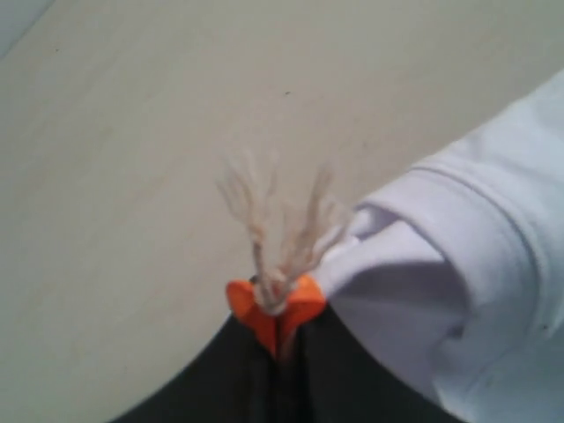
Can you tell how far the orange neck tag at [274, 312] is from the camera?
0.094m

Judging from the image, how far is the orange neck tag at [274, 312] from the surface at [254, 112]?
0.187m

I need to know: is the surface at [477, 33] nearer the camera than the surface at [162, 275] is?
Yes

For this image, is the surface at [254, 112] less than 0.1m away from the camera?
No

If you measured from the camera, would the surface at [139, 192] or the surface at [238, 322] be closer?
The surface at [238, 322]

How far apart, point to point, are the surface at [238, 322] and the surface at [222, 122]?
0.197m

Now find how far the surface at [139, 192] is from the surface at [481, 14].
0.223m

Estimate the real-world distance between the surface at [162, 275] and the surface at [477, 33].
0.219m

